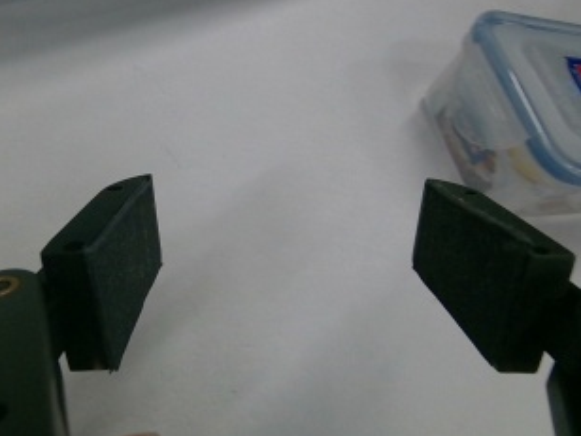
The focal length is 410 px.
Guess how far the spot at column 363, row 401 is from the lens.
Approximately 14.4 centimetres.

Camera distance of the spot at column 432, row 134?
Approximately 22.2 centimetres.

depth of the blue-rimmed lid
Approximately 18.2 centimetres.

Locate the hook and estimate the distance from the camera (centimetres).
Not visible.

